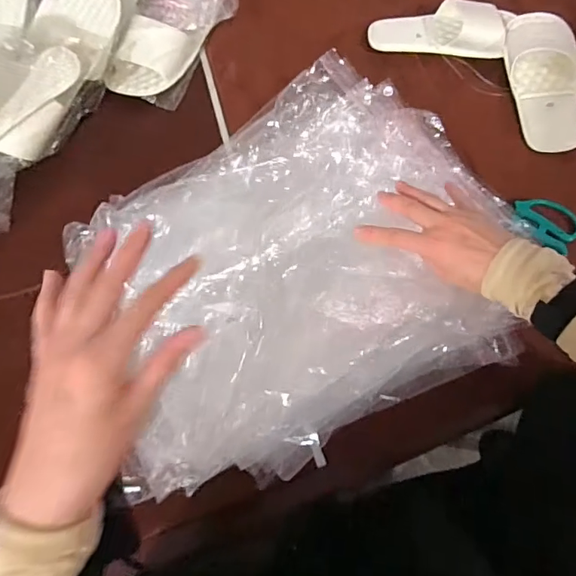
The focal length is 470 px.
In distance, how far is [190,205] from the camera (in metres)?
0.523

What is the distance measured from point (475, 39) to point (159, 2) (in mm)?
485

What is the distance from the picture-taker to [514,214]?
52.7 cm

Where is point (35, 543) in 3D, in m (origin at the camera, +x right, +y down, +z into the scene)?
(-0.123, 0.127, 0.290)

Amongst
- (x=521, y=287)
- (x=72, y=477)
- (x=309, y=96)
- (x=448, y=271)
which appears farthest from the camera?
(x=309, y=96)

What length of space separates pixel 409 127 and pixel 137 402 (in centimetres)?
42.0

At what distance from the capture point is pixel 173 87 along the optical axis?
706 millimetres

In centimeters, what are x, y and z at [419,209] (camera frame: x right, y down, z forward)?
(13.3, -8.0, 44.3)

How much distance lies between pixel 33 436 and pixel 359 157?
1.243ft

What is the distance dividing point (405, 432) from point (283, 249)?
0.841ft

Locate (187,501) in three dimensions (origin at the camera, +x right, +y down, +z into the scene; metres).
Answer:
(-0.089, 0.203, 0.517)

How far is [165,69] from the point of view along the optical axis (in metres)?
0.701

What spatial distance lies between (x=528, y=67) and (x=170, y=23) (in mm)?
535

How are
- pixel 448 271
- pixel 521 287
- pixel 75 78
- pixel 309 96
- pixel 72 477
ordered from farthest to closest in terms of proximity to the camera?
pixel 75 78
pixel 309 96
pixel 448 271
pixel 521 287
pixel 72 477

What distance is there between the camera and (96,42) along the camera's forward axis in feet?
2.282

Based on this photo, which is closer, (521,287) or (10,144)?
(521,287)

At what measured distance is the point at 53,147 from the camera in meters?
0.697

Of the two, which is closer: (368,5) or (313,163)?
(313,163)

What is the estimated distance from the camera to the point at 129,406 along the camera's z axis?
310 millimetres

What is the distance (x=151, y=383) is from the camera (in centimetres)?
31.7

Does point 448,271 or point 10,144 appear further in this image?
point 10,144

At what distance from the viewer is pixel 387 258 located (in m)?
0.515

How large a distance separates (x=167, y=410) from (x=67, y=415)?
0.184m
